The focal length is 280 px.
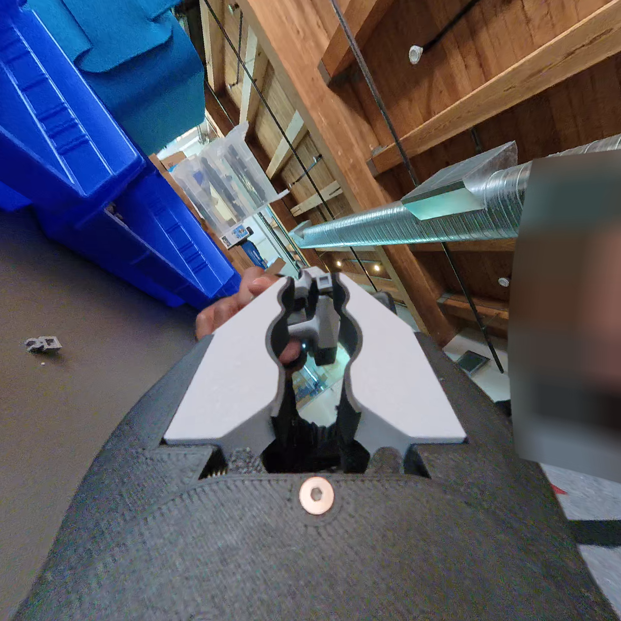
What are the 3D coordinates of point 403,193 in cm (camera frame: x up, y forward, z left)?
(169.2, 401.6, -135.3)

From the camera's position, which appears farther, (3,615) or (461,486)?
(3,615)

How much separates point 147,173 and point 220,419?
58.1 cm

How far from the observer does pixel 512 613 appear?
0.04m

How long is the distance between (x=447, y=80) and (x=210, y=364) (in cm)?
343.7

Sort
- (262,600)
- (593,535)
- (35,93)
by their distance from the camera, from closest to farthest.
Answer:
(262,600) < (593,535) < (35,93)

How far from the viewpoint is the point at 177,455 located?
0.06 metres

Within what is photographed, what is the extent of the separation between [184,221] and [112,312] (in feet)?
0.86

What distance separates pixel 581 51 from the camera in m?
1.50

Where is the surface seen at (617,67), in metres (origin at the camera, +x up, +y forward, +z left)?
(1.451, 1.622, -1.834)

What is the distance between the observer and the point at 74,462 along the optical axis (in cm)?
13.0

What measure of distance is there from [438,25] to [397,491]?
11.267 feet

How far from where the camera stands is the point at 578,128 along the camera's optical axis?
1.94 meters

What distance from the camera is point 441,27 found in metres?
2.27

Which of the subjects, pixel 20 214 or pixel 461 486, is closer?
pixel 461 486

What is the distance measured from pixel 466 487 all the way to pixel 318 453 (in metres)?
0.33

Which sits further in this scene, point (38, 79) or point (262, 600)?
point (38, 79)

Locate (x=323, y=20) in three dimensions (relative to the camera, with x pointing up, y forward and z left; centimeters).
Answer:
(342.7, 326.4, -15.6)

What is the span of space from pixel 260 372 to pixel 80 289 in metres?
0.23

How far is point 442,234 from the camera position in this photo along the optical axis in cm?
238.5

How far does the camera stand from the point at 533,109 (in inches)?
82.19

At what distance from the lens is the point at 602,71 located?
1.68m

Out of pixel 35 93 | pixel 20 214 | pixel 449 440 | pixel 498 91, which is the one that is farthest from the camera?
pixel 498 91
